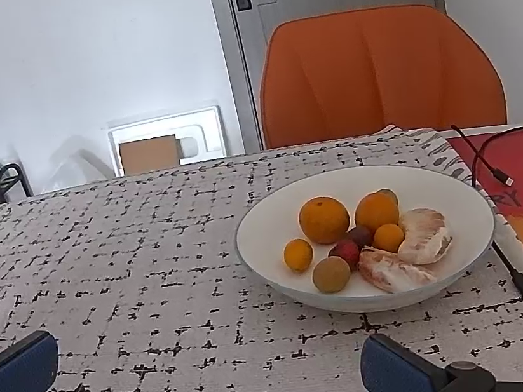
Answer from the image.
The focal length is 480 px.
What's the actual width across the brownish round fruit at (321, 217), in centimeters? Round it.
Roughly 4 centimetres.
